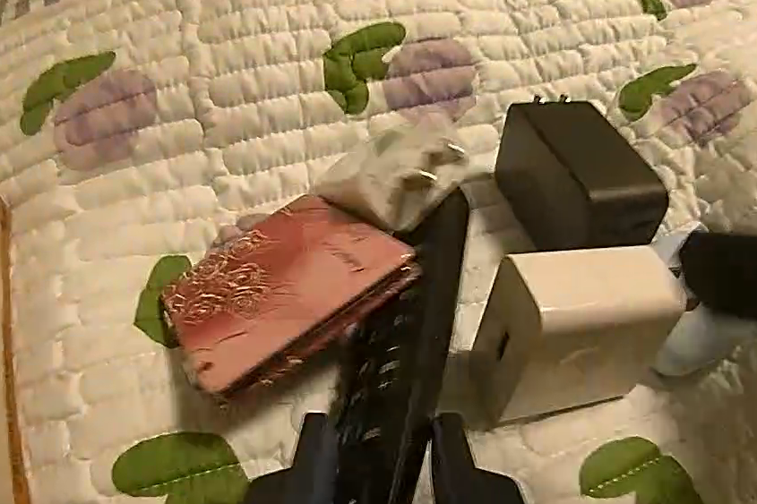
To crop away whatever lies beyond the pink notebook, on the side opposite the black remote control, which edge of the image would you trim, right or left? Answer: Left
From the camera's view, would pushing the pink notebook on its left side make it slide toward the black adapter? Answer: Yes
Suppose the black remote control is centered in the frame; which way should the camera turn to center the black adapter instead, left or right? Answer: Right
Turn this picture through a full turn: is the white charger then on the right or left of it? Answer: Right
